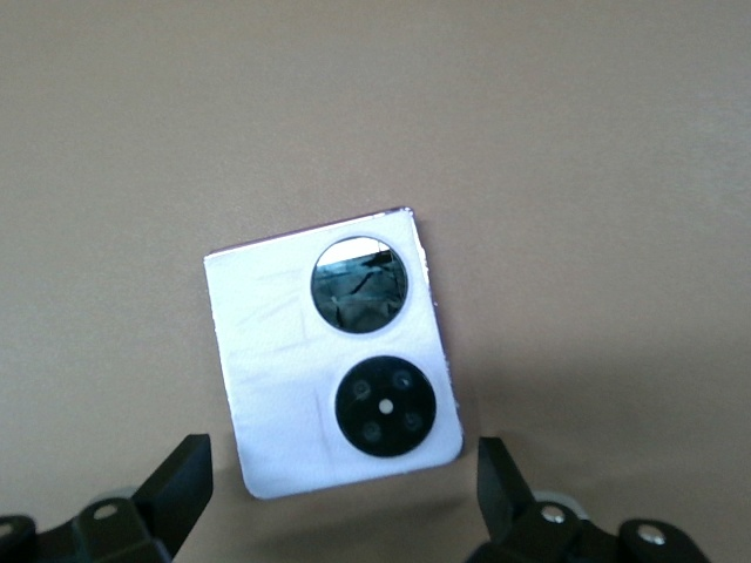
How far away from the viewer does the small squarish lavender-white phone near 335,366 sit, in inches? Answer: 5.8
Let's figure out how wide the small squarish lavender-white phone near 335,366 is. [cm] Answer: 7.2
